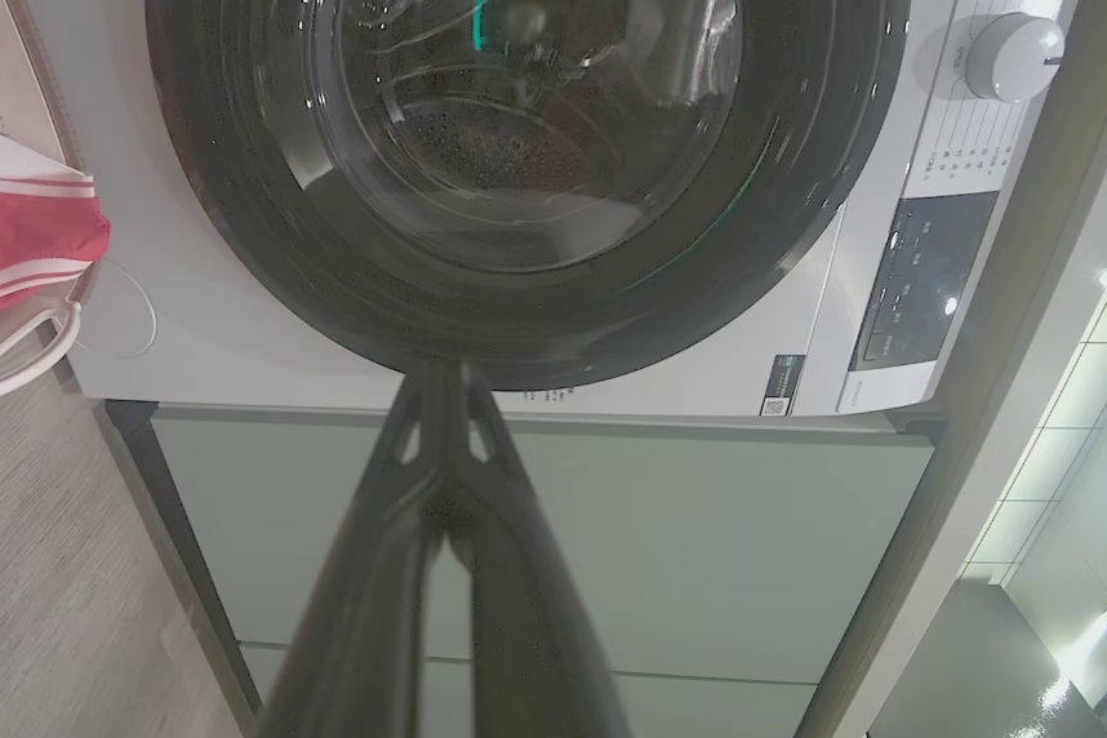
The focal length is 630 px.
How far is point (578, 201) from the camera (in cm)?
51.6
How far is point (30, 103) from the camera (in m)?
0.462
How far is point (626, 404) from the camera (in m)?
0.599
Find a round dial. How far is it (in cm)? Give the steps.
Pixel: (1012, 57)
Opposite edges: (1004, 101), (1022, 13)
Size in the image = √((1022 − 1004)² + (101 − 13)²) = 90 px
Actual size ≈ 5.7 cm
Depth = focal length × actual size ÷ size in the image = 630 × 5.7 ÷ 90 = 39.9 cm
